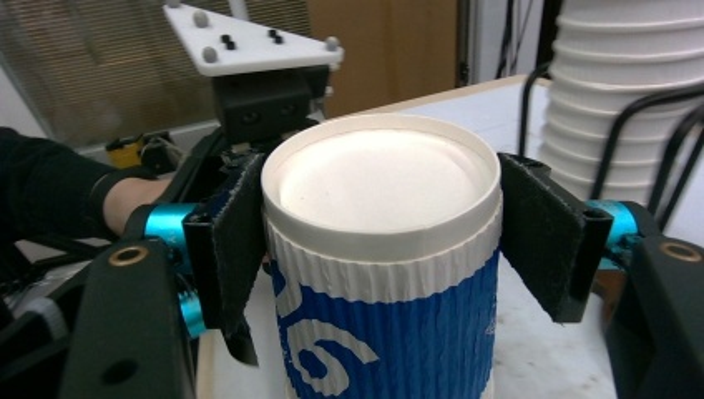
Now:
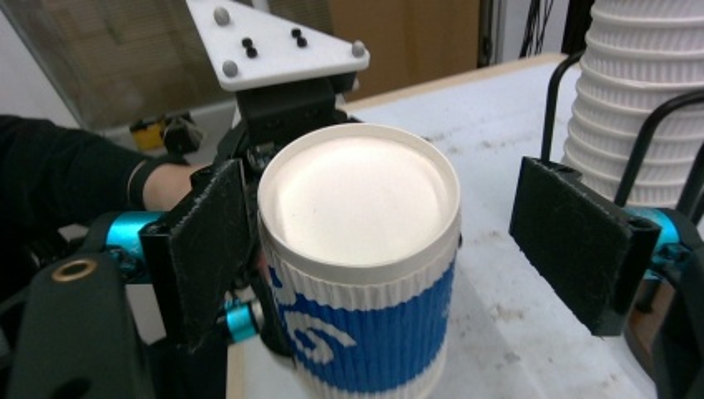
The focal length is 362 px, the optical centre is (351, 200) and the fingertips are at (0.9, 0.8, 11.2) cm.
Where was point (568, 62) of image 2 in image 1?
[538, 71]
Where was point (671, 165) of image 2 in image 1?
[638, 166]
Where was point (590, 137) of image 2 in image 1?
[563, 140]
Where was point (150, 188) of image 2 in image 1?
[111, 201]
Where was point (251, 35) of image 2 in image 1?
[229, 33]
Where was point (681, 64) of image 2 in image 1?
[644, 66]
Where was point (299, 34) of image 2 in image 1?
[275, 33]
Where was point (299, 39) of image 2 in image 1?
[276, 37]
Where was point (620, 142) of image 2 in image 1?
[590, 144]
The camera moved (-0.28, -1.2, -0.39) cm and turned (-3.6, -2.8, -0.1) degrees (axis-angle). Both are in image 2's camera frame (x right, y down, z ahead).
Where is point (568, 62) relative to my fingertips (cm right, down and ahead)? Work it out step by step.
Same point in image 1: (538, 71)
Lens distortion: small
Without the rotation = (538, 71) rotated by (3.6, 2.8, 0.1) degrees = (566, 41)
Parallax in y = 41 - 62 = -21 px
Pixels from centre = 41 - 200 = -159 px
Depth = (focal length * move down - pixels from centre * move ahead) / parallax = (362 * (-1.2) - (-159) * (-0.39)) / (-21) = (-434.4 - 62.01) / (-21) = -496.41 / (-21) = 23.6 cm
Right of the camera ~ 14.4 cm
Down from the camera ~ -9.1 cm
Offset = (right, down, depth) - fingertips = (14.4, -9.1, 23.6) - (0.9, 0.8, 11.2) = (13.5, -9.9, 12.4) cm
Between the fingers? no
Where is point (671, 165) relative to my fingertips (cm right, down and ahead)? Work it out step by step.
Same point in image 1: (638, 166)
Lens distortion: small
Without the rotation = (638, 166) rotated by (3.6, 2.8, 0.1) degrees = (671, 142)
Parallax in y = 142 - 165 = -23 px
Pixels from centre = 142 - 200 = -58 px
Depth = (focal length * move down - pixels from centre * move ahead) / parallax = (362 * (-1.2) - (-58) * (-0.39)) / (-23) = (-434.4 - 22.62) / (-23) = -457.02 / (-23) = 19.9 cm
Right of the camera ~ 17.8 cm
Down from the camera ~ -1.9 cm
Offset = (right, down, depth) - fingertips = (17.8, -1.9, 19.9) - (0.9, 0.8, 11.2) = (16.9, -2.7, 8.7) cm
Between the fingers? no
